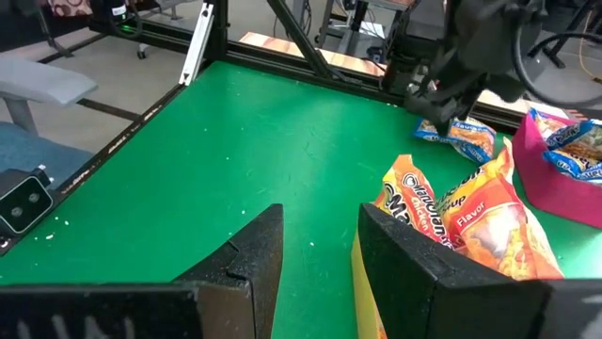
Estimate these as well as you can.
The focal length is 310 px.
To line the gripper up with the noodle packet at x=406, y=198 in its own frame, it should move 7.5 cm right and 5.3 cm down.
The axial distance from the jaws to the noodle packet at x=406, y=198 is 12.3 cm.
